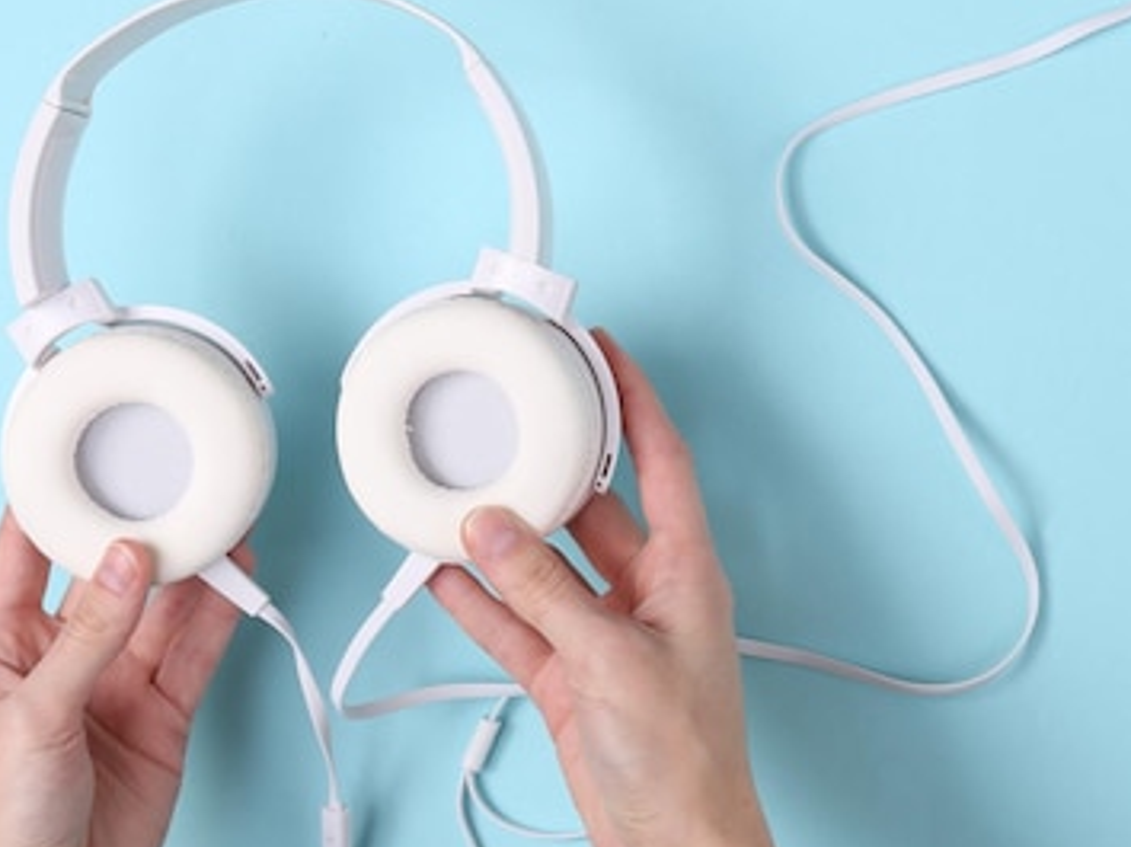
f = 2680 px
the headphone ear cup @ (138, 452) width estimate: 74 millimetres
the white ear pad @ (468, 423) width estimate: 72 millimetres
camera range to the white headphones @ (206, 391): 732 millimetres
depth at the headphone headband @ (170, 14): 734 millimetres
